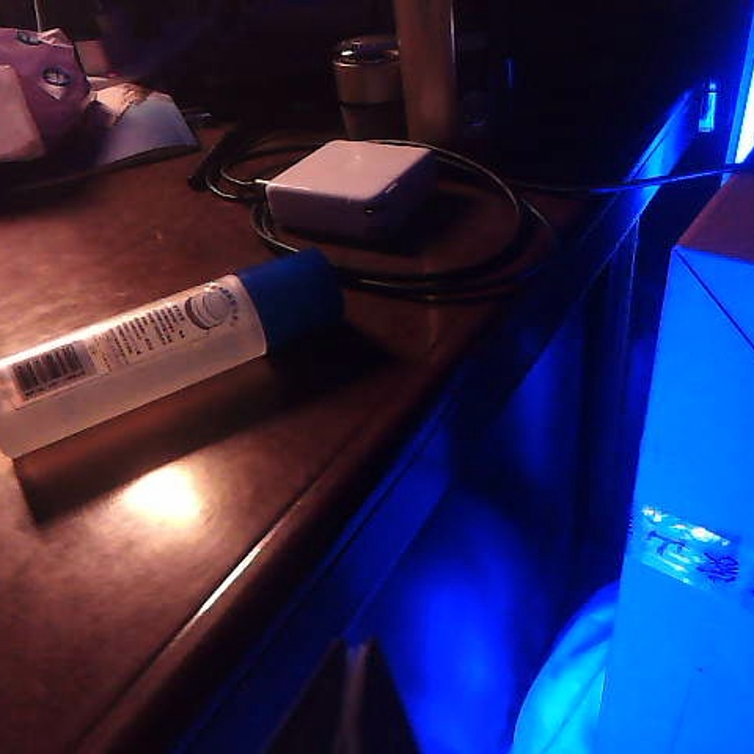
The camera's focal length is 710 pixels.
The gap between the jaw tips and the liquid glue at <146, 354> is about 227 millimetres.
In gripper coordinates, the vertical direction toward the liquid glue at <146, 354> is down.
